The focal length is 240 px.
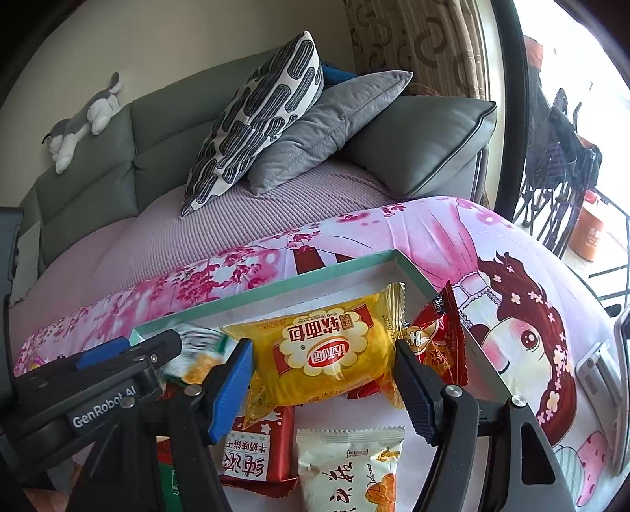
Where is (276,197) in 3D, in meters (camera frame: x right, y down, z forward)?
(-0.075, -0.141, 0.403)

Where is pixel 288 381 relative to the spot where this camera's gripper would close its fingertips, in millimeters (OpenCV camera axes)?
(-15, 9, -29)

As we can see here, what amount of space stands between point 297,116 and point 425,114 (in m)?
0.24

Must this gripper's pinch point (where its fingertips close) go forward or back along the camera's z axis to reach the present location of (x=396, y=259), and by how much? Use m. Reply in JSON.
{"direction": "forward", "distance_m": 0.094}

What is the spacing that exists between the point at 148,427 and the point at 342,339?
8.8 centimetres

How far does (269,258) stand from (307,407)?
18.0cm

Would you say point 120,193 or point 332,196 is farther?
point 120,193

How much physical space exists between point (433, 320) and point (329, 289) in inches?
4.32

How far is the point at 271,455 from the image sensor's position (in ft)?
0.35

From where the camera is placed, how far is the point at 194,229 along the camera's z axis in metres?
0.38

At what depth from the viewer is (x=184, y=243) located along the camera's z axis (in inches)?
14.12

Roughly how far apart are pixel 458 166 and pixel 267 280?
15.09 inches

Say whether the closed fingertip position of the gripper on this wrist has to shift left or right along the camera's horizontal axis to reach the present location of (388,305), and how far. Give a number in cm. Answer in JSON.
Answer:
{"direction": "right", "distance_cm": 3.3}

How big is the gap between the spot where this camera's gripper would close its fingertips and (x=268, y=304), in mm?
103

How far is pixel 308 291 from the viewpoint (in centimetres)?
22.2

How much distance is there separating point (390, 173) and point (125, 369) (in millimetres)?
438

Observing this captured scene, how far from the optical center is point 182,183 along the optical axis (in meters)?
0.72

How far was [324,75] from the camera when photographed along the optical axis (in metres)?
0.42

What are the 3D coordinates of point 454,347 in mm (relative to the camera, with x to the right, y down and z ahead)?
(75, 38, 116)

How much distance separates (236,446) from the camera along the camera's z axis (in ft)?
0.37

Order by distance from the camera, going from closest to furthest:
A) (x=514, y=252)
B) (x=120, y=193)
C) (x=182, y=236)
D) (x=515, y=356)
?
(x=515, y=356)
(x=514, y=252)
(x=182, y=236)
(x=120, y=193)

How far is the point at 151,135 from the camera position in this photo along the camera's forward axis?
66.1 cm

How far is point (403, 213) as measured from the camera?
317mm

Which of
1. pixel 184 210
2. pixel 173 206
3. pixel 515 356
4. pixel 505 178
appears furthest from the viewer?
pixel 505 178

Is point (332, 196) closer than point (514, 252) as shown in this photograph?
No

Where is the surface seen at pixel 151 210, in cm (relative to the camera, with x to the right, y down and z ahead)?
(-51.8, -21.0, 59.3)

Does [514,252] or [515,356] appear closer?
[515,356]
